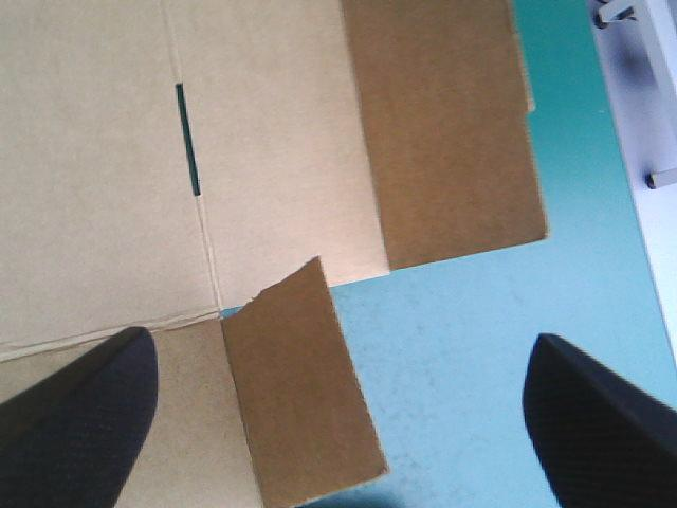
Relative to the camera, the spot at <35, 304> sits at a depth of 23.5 centimetres.
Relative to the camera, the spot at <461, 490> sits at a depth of 31.6 centimetres.
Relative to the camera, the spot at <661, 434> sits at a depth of 8.0 centimetres.
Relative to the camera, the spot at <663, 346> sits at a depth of 42.0 centimetres.
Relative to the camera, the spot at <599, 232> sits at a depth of 40.7 centimetres.
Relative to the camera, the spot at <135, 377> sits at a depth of 10.9 centimetres.
